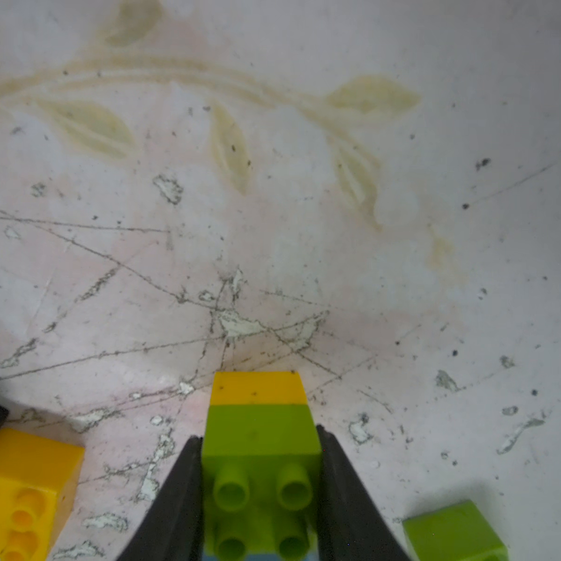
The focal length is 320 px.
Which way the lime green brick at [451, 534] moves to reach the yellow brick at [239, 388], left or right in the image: left.
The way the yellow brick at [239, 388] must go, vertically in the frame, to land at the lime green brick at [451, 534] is down.
